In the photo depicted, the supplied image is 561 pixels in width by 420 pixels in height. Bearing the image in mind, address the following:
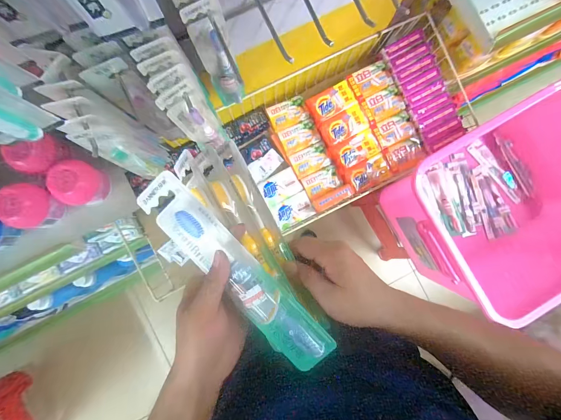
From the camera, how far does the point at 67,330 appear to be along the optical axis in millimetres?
1322

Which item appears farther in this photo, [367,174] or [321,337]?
[367,174]

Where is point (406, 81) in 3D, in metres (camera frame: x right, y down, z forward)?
(0.316, -0.321, 0.678)

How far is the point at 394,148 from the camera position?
69.5cm

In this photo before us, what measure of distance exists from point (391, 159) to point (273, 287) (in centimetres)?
56.0

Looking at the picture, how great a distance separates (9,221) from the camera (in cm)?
39.7

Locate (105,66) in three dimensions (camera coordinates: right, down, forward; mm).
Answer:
(-186, -153, 296)

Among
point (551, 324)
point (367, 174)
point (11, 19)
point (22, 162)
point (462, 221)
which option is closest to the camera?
point (11, 19)

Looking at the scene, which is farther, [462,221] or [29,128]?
[462,221]

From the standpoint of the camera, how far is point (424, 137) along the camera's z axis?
0.690 meters

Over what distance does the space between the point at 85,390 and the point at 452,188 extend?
185.5cm

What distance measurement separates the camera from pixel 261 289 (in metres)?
0.254

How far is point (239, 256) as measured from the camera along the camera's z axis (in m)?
0.268

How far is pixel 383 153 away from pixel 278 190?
28.3cm

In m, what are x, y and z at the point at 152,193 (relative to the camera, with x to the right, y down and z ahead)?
(-0.123, -0.016, 0.268)

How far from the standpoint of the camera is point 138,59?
30.5cm

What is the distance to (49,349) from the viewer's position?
1.293 m

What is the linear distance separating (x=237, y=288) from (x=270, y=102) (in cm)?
56.5

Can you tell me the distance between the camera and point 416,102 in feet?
2.233

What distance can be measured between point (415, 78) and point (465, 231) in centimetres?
48.2

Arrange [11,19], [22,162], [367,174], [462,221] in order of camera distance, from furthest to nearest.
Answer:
[462,221] > [367,174] > [22,162] > [11,19]

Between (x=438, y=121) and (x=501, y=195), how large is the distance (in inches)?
14.69
